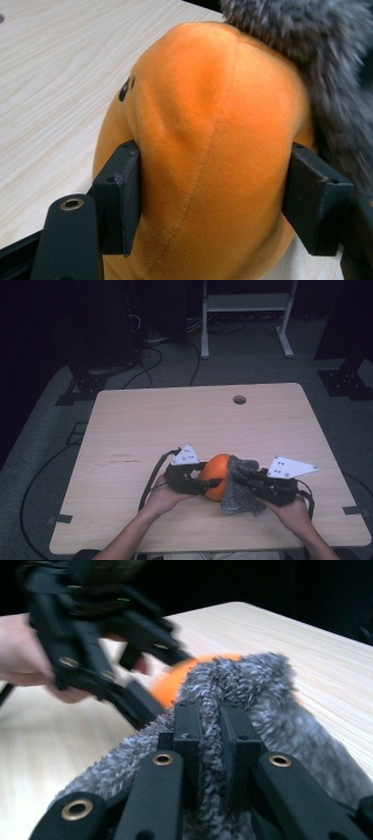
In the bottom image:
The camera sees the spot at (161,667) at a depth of 40.9 cm.
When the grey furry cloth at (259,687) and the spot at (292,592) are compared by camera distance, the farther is the spot at (292,592).
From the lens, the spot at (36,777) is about 23.9 cm away.
